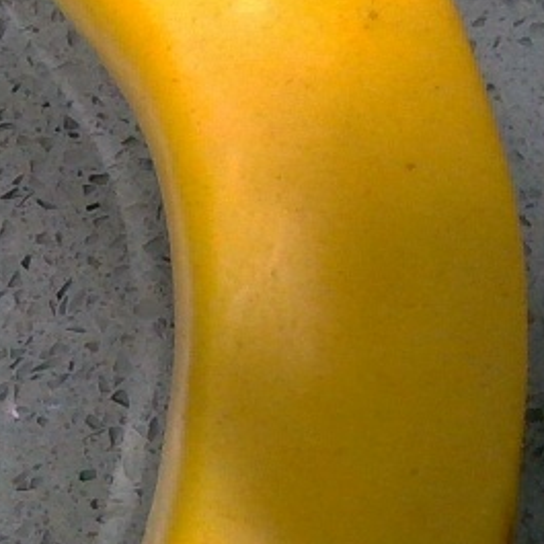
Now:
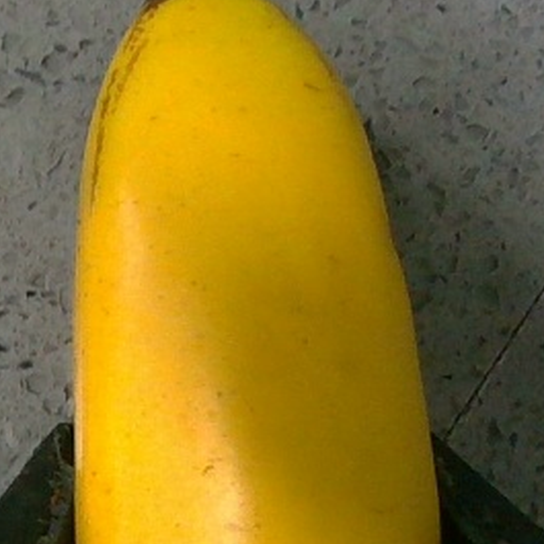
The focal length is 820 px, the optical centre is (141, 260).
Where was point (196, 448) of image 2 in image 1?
moved
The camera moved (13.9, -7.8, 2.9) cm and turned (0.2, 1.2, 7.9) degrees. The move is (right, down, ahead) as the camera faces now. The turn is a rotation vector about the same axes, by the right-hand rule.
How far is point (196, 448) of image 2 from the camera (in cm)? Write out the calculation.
Match in image 1: it moved, so can't triangulate
Depth by eye ≈ 7.0 cm
